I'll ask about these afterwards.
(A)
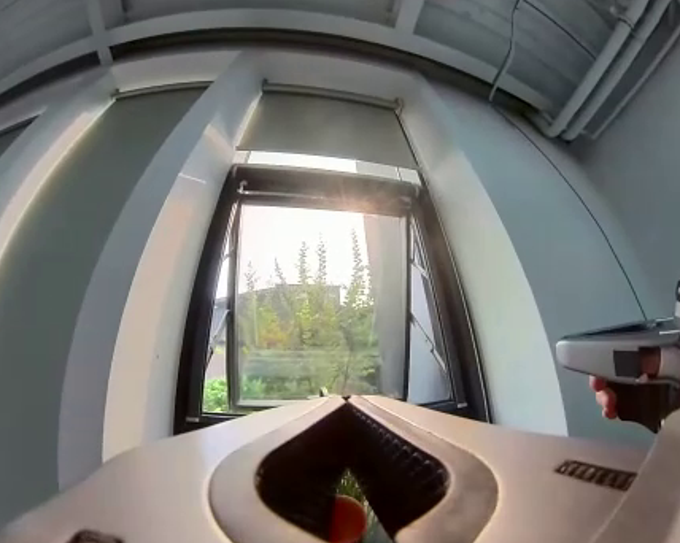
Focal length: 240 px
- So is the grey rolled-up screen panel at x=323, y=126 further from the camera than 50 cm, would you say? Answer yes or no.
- yes
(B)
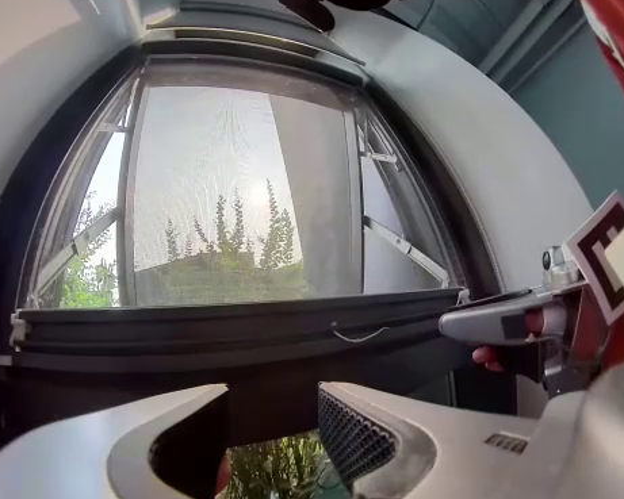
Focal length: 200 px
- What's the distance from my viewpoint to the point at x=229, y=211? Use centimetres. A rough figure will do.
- around 51 cm
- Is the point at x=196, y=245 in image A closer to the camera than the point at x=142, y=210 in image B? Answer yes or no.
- no
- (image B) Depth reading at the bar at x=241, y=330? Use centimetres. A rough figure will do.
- around 16 cm
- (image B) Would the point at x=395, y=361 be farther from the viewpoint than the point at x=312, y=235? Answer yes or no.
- no
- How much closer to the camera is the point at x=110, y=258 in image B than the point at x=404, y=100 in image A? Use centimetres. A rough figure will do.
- 81 cm
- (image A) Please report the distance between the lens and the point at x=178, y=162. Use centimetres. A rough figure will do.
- around 44 cm
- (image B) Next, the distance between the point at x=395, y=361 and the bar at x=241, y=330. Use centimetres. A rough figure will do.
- around 19 cm
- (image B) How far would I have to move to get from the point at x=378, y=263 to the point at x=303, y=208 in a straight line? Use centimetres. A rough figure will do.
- around 27 cm
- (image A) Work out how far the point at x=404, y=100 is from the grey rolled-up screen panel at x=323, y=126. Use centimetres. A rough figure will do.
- around 54 cm
